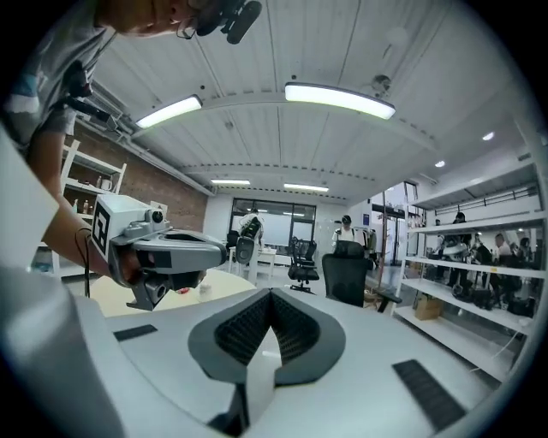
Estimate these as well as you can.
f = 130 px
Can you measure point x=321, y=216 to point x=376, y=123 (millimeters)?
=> 3873
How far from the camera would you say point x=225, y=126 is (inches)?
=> 77.4
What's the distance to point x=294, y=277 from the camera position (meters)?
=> 2.369
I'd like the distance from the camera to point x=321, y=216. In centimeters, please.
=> 499.5
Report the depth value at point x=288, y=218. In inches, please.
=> 206.6
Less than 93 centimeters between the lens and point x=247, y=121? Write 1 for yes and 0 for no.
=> 0
